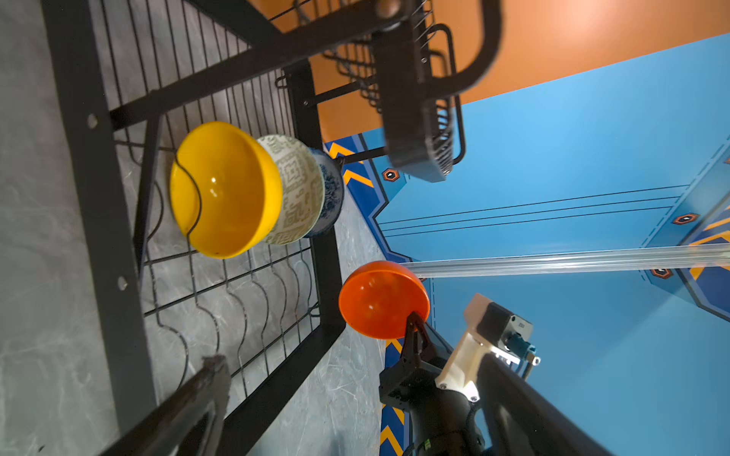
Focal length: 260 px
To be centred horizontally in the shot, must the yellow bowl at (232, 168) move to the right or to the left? right
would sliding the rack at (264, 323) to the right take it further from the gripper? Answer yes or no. no
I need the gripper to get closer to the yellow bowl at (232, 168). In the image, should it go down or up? up
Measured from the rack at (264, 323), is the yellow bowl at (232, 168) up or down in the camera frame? up
